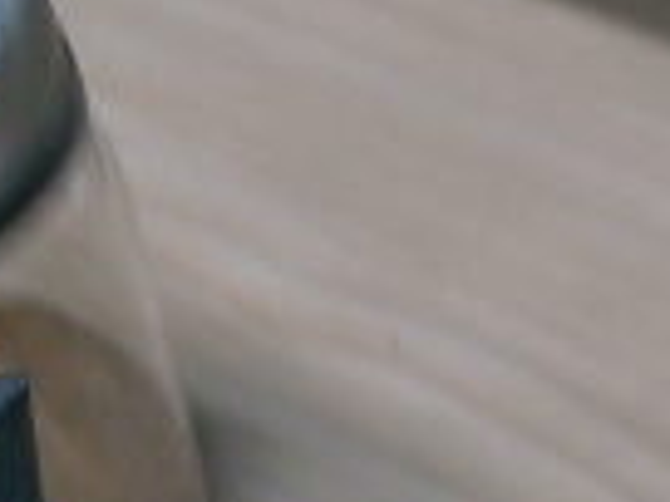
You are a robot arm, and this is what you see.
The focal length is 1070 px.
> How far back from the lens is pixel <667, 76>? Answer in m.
Approx. 0.310 m.
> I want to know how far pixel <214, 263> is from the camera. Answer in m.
Approx. 0.271 m.
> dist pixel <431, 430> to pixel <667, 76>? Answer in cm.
Approx. 14.1 cm.
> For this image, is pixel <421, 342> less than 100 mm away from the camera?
No.
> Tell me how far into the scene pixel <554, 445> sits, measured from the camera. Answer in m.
Approx. 0.229 m.
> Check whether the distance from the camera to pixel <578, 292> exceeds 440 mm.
No.
